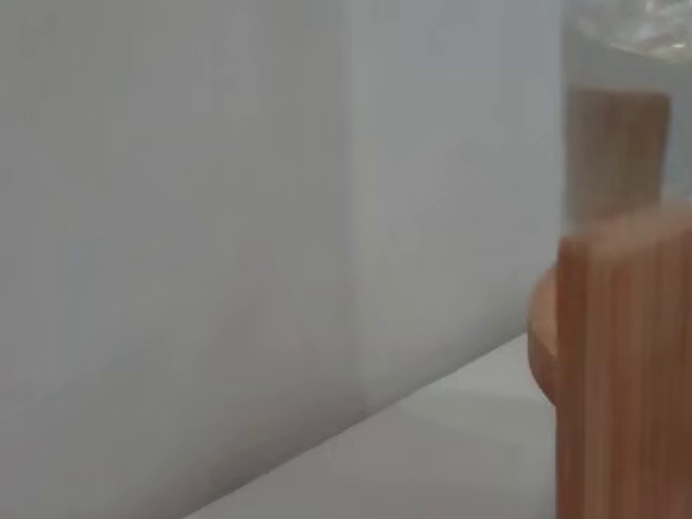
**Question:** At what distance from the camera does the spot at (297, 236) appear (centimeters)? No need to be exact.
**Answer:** 45 centimeters or so.

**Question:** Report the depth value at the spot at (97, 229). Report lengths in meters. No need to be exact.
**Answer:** Around 0.38 meters.

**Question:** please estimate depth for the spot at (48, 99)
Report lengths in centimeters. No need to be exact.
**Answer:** Its depth is about 36 centimeters.

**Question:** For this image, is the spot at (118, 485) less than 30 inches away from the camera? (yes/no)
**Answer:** Yes.

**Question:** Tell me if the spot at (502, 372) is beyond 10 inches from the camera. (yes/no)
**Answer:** Yes.

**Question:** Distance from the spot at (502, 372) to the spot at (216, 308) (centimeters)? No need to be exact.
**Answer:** My estimate is 13 centimeters.

